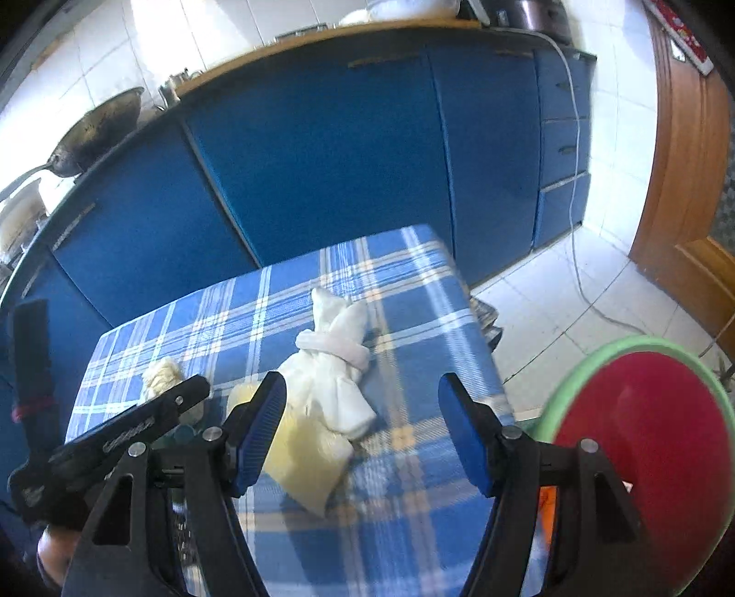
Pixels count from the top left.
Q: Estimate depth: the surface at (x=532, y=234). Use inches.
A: 34.1
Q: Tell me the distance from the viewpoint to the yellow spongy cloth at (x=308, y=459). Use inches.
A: 4.9
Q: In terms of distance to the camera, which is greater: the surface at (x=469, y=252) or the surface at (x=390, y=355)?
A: surface at (x=469, y=252)
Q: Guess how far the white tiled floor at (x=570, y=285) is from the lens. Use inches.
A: 31.9
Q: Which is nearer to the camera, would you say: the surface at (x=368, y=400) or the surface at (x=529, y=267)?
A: surface at (x=368, y=400)
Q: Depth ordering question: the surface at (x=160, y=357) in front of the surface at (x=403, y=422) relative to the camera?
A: No.
